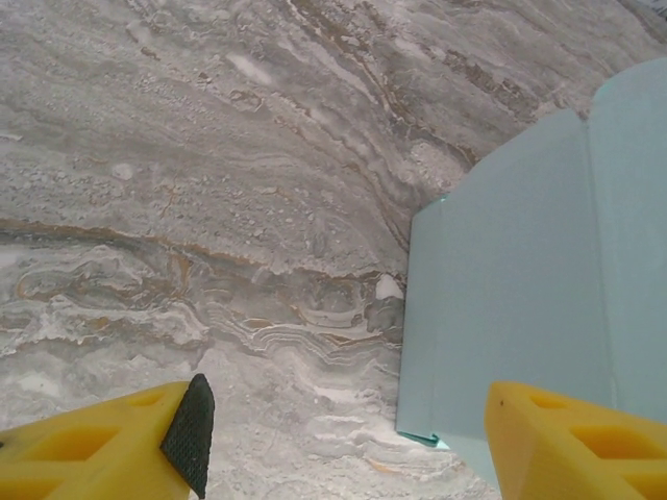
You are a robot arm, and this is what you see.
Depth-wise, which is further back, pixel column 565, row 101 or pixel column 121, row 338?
Pixel column 565, row 101
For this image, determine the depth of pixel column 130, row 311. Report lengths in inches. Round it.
8 inches
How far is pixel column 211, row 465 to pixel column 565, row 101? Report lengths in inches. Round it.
19 inches
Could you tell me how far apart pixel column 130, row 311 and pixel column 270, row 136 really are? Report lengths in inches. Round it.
6 inches
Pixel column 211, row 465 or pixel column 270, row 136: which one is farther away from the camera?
Pixel column 270, row 136
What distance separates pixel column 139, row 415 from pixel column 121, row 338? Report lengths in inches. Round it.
6 inches
